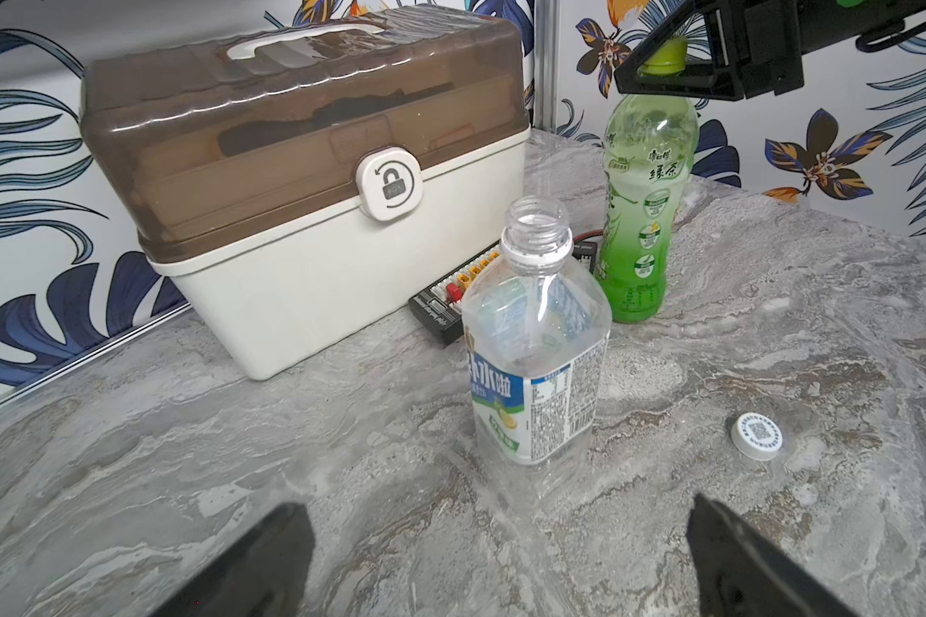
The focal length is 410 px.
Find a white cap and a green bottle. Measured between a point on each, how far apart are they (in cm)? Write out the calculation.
White cap: pixel (756, 433), depth ≈ 29.4 cm
Green bottle: pixel (650, 144), depth ≈ 27.6 cm
Offset in the image plane ≈ 20.6 cm
Depth offset = 29.4 - 27.6 = 1.8 cm
Distance = √(offset in the image plane² + depth offset²) = √(20.6² + 1.8²) = 20.7 cm
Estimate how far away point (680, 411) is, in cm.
32.3
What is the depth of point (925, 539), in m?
0.253
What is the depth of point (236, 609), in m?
0.071
